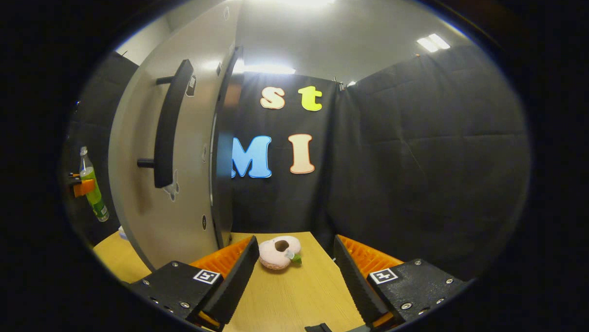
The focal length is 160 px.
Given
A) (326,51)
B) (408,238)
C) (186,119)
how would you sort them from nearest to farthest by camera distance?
(186,119) < (408,238) < (326,51)

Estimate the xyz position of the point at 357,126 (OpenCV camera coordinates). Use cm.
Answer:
(39.7, -28.1, 89.4)

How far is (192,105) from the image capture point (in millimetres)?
203

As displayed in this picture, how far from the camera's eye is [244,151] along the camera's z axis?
84.2cm

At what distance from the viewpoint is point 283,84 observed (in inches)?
43.60

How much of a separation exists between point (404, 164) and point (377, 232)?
40.1 centimetres

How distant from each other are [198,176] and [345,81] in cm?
160.3

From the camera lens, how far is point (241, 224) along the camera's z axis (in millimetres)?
731

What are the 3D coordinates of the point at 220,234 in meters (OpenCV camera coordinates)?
(-0.213, 0.221, 0.373)

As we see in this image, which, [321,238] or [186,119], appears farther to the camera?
[321,238]

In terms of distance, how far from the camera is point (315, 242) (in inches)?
25.69

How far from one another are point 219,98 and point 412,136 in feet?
2.567

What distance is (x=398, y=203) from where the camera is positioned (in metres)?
0.588

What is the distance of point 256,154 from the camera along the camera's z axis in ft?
2.787

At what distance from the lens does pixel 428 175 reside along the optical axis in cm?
47.1

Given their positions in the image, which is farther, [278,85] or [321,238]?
[278,85]

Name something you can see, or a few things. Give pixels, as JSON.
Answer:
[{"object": "door handle", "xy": [168, 125]}, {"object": "pink plush ring", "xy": [278, 252]}]

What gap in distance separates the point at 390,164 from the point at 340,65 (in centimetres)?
229.3
